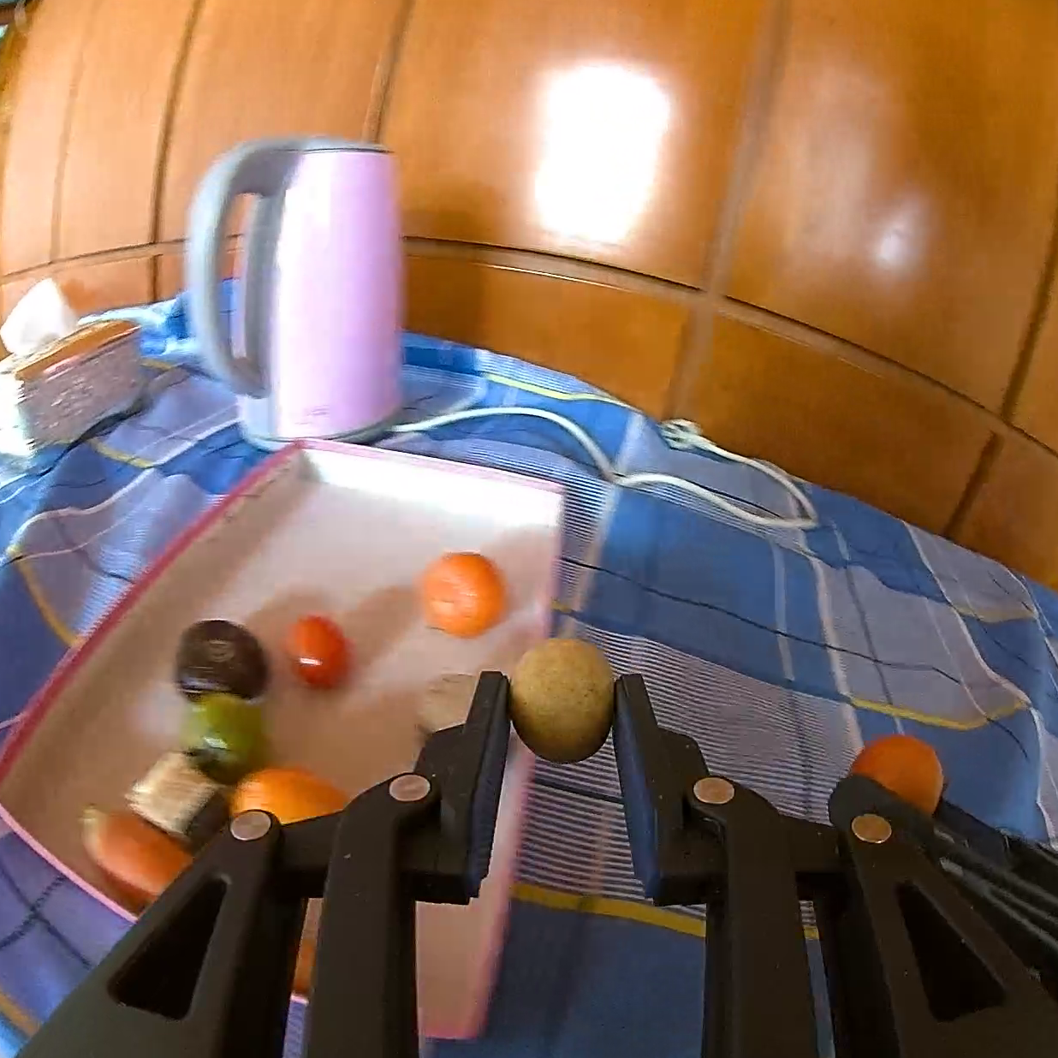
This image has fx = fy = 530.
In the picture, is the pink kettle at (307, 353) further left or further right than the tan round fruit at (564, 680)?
left

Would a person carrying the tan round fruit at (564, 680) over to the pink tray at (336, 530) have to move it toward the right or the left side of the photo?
left

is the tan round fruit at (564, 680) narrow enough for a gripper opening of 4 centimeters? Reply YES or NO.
YES

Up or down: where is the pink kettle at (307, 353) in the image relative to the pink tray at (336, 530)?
up

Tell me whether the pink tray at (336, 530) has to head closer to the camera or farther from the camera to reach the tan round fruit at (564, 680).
closer

